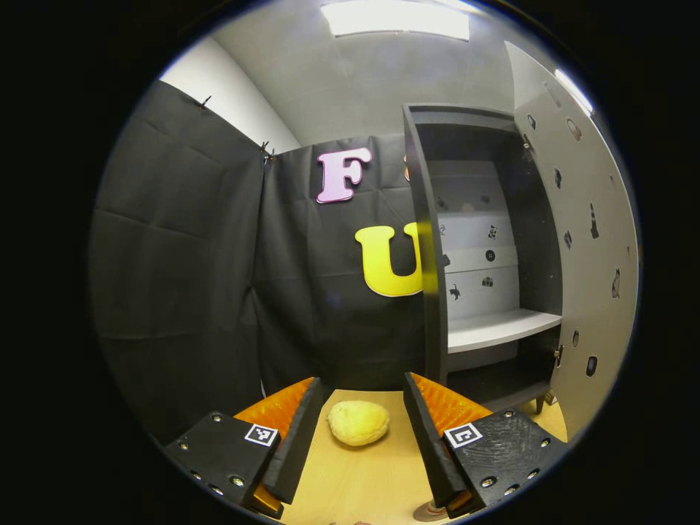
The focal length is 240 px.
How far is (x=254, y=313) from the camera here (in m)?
1.028

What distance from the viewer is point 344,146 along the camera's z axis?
109.5cm

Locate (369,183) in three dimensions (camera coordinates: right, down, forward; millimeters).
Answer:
(85, -410, 999)

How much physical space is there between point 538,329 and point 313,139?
3.322m

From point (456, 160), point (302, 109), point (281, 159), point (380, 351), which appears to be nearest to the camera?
point (456, 160)

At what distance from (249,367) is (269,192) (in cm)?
101.5

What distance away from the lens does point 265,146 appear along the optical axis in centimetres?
131.2

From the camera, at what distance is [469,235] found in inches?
26.06

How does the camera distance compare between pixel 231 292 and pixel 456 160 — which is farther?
pixel 231 292

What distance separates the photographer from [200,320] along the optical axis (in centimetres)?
73.8

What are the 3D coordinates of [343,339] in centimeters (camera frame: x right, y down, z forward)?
(-3.0, 34.4, 86.9)

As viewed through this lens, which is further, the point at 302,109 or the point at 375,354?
the point at 302,109

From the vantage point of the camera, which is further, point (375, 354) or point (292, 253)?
point (292, 253)

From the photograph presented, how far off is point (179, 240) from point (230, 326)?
454mm

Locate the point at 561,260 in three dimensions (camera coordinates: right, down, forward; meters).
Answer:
(0.506, -0.008, 0.385)

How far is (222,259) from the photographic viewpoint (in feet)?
2.985

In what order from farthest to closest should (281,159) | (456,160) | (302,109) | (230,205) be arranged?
(302,109) → (281,159) → (230,205) → (456,160)

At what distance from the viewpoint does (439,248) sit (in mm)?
408

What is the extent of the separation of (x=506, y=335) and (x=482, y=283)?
1.006 ft

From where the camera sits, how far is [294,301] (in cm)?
95.7

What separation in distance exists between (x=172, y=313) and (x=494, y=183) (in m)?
1.257

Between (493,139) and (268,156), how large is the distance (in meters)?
1.301

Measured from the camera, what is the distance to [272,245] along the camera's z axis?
3.471 feet
